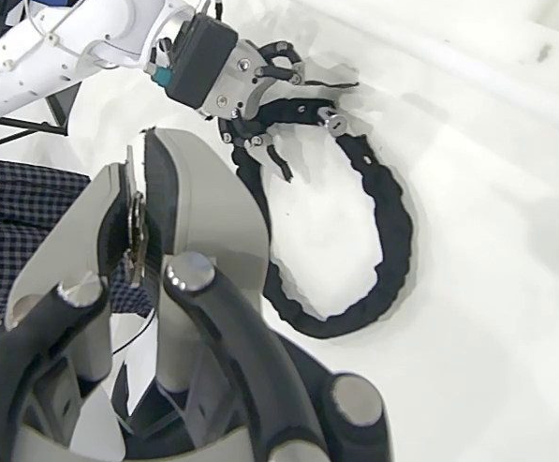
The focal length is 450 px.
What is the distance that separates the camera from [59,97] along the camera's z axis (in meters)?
1.163

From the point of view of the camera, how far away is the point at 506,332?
0.359 meters

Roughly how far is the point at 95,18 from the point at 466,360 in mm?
435

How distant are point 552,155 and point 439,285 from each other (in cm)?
11.9

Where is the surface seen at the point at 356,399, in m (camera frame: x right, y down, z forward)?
(0.011, 0.027, 0.081)

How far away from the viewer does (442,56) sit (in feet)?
1.146

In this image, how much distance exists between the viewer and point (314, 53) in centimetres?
45.8

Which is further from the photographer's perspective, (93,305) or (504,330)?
(504,330)

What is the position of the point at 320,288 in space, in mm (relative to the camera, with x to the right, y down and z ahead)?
(33, 52, 453)

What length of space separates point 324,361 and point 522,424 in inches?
6.03

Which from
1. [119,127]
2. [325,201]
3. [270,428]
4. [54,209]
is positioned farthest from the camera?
[54,209]

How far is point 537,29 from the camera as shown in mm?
315

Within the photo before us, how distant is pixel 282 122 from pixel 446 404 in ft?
0.871

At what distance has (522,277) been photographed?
353 millimetres

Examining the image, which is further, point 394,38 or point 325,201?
point 325,201

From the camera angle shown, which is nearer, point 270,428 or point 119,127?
point 270,428

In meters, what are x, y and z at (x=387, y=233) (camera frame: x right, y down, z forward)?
(0.080, 0.001, 0.391)

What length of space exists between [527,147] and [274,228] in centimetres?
23.0

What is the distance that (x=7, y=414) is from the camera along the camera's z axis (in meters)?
0.060

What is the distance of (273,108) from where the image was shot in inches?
17.10

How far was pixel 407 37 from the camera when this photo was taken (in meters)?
0.365

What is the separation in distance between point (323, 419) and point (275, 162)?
39.4 cm

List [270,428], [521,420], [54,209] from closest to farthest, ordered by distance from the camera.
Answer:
1. [270,428]
2. [521,420]
3. [54,209]
